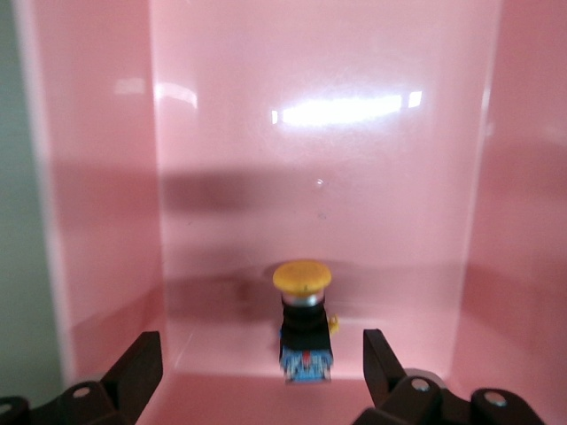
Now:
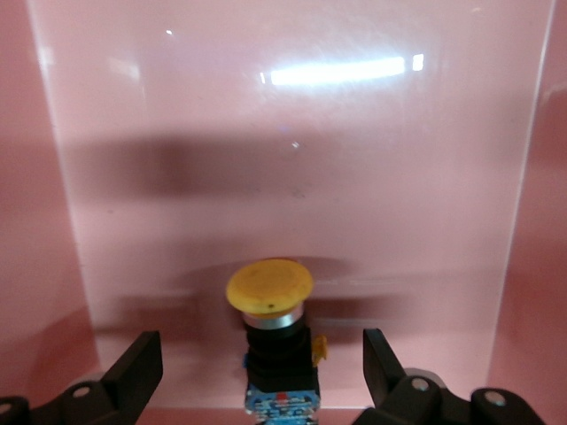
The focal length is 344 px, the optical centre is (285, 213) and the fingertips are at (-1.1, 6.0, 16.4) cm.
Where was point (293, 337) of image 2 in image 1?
[316, 314]
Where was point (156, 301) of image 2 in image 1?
[217, 286]
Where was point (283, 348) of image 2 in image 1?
[308, 321]
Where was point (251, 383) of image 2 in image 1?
[284, 346]
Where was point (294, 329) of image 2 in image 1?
[317, 308]
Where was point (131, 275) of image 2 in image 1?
[200, 269]
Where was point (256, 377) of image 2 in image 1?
[288, 341]
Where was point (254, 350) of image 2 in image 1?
[288, 321]
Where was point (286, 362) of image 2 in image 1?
[310, 331]
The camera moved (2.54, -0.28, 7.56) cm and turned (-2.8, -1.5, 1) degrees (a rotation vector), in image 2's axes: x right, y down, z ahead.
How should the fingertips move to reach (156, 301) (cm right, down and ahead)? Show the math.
Same point in image 1: (217, 286)
Lens distortion: small
Without the rotation = (217, 286) rotated by (2.8, 1.5, -1) degrees = (228, 269)
Shift in x = 228 - 156 = 72 px
Pixels from centre = 228 - 285 = -57 px
Depth = (focal length × move right - pixels from centre × move ahead) / shift = (344 × 2.54 - (-57) × 7.56) / 72 = (873.76 - (-430.92)) / 72 = 1304.68 / 72 = 18.1 cm
Right of the camera = (x - centre x) × depth / focal length = (156 - 285) × 18.1 / 344 = -6.8 cm
Down from the camera = (y - centre y) × depth / focal length = (301 - 213) × 18.1 / 344 = 4.6 cm
Offset = (right, down, depth) - fingertips = (-6.8, 4.6, 18.1) - (-1.1, 6.0, 16.4) = (-5.7, -1.4, 1.7) cm
Is that point where the fingertips would close? no
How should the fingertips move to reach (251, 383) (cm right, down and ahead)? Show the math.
Same point in image 1: (284, 346)
Lens distortion: small
Without the rotation = (284, 346) rotated by (2.8, 1.5, -1) degrees = (295, 327)
Shift in y = 327 - 383 = -56 px
Pixels from centre = 327 - 213 = 114 px
Depth = (focal length × move down - pixels from centre × move ahead) / shift = (344 × (-0.28) - 114 × 7.56) / (-56) = (-96.32 - 861.84) / (-56) = -958.16 / (-56) = 17.1 cm
Right of the camera = (x - centre x) × depth / focal length = (251 - 285) × 17.1 / 344 = -1.7 cm
Down from the camera = (y - centre y) × depth / focal length = (383 - 213) × 17.1 / 344 = 8.5 cm
Offset = (right, down, depth) - fingertips = (-1.7, 8.5, 17.1) - (-1.1, 6.0, 16.4) = (-0.6, 2.5, 0.7) cm
Is that point where the fingertips would close? no
